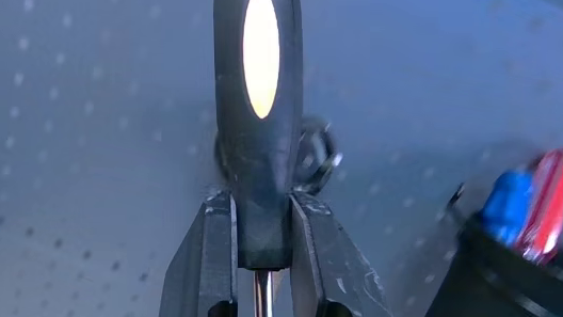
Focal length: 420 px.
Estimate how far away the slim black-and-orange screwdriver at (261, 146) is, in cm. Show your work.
Real size ≈ 2.2 cm
Opposite edges: (219, 148), (296, 146)
Size in the image = √((296 - 219)² + (148 - 146)²) = 77 px
Distance = focal length · real size / size in the image = 420 · 2.2 / 77 = 12.0 cm
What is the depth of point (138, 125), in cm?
28.0
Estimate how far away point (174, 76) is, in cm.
26.2
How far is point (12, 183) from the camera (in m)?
0.31
